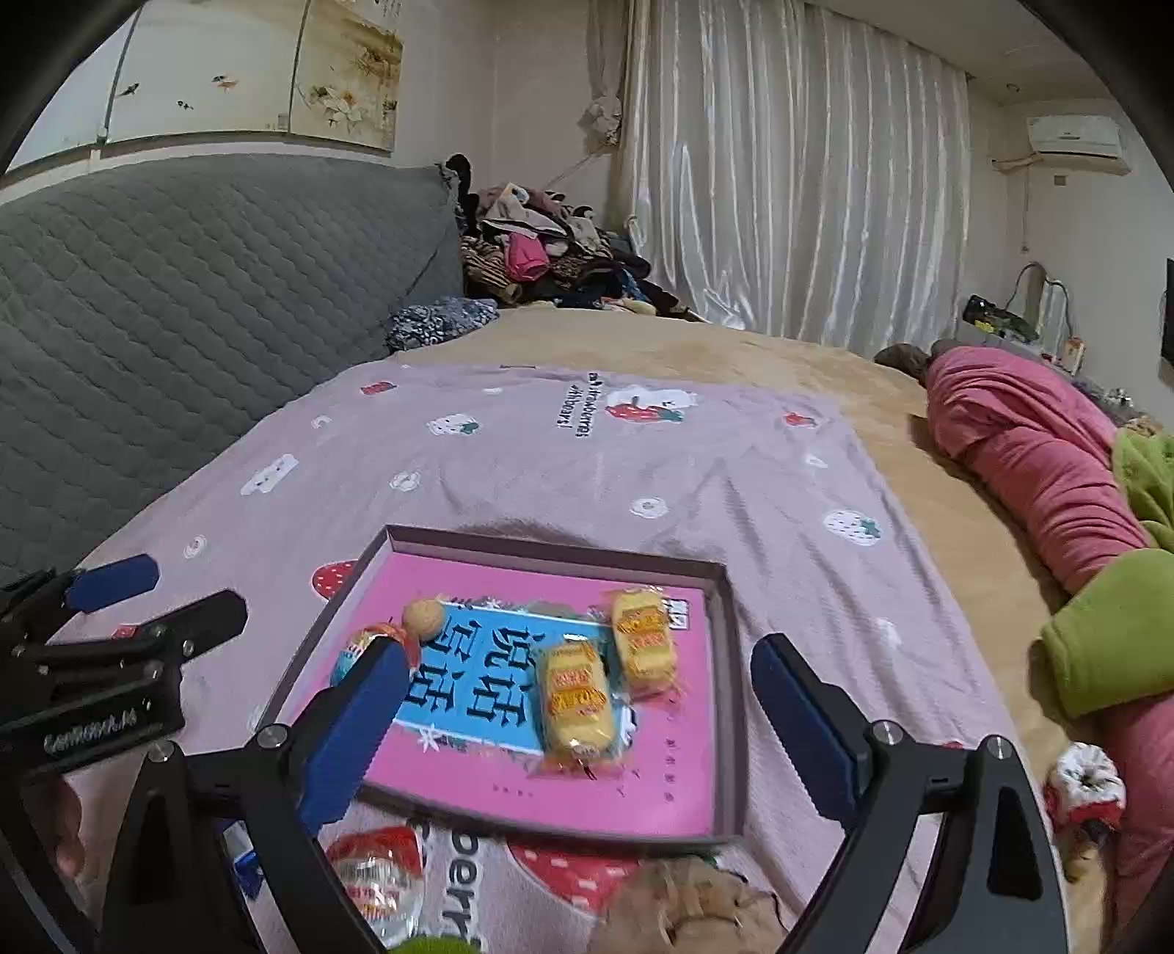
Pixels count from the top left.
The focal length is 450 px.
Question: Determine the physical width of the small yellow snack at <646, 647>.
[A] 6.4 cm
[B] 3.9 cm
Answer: [B] 3.9 cm

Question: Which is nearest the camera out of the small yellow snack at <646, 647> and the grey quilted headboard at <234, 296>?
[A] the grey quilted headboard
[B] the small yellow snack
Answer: [B] the small yellow snack

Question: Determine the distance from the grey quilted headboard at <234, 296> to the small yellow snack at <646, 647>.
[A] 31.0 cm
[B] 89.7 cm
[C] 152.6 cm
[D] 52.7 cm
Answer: [B] 89.7 cm

